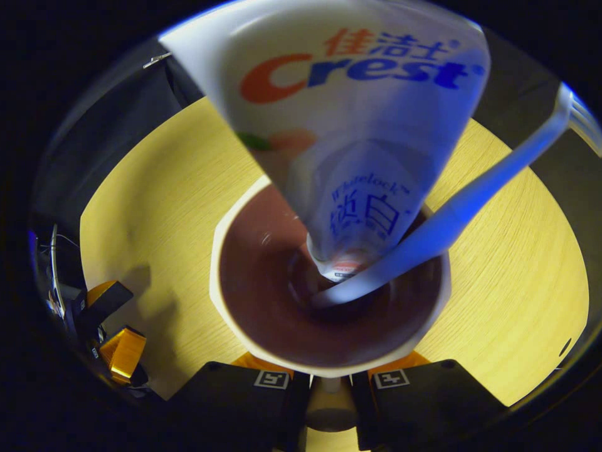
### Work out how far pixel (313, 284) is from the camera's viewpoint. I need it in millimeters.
The range from the camera to pixel (313, 284) is 155 mm.

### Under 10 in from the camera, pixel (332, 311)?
Yes

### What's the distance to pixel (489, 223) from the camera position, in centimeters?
The depth of pixel (489, 223) is 14.0 cm.

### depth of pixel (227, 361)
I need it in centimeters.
Relative to the camera, pixel (227, 361) sits at a depth of 15.2 cm.

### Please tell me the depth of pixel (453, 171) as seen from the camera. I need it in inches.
The camera sees pixel (453, 171) at a depth of 6.8 in.

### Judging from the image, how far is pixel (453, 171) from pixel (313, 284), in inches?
Straight-line distance, pixel (453, 171) to pixel (313, 284): 8.1 in.

